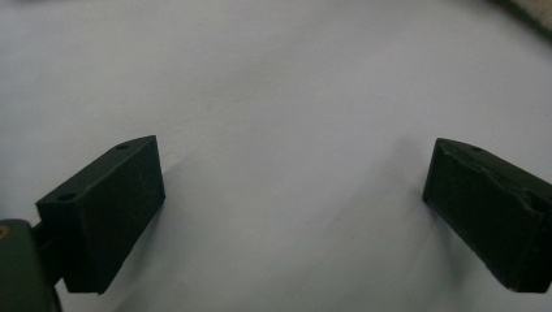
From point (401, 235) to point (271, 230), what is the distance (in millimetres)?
44

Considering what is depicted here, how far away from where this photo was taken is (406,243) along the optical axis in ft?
0.311

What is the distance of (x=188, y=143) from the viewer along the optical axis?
0.108 meters

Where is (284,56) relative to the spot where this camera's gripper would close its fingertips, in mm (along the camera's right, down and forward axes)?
(-6, -47, 15)

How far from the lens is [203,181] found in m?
0.102

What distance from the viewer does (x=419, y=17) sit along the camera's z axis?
13.8cm

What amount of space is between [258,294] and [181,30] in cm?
11.7

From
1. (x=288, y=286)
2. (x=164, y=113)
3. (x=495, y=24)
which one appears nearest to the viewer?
(x=288, y=286)

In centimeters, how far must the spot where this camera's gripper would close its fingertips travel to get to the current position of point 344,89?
3.7

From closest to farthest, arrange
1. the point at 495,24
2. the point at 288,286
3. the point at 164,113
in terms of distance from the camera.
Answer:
the point at 288,286
the point at 164,113
the point at 495,24

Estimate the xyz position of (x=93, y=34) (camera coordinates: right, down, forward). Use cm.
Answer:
(-8.4, -5.6, 12.9)

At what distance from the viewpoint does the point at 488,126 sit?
114mm

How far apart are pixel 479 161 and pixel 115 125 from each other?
4.73 inches

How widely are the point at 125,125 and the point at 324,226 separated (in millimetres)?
85

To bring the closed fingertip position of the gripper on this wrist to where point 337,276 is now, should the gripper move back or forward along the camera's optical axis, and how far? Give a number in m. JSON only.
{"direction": "back", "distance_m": 0.021}

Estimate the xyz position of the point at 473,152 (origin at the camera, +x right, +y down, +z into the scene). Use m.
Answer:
(0.050, -0.001, 0.071)

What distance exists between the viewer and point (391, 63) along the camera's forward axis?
12.6 cm

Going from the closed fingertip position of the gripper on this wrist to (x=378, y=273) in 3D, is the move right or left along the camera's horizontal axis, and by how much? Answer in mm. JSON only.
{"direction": "right", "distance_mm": 23}

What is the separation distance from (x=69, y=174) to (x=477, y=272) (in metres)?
0.144

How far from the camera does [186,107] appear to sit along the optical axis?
11.4cm

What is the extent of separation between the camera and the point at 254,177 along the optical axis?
0.103 m

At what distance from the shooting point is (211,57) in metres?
0.125

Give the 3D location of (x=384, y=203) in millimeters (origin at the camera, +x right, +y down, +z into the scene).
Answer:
(39, 17, 100)

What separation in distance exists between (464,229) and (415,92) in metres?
0.068

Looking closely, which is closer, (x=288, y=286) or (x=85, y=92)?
(x=288, y=286)

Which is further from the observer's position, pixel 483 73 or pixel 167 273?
pixel 483 73
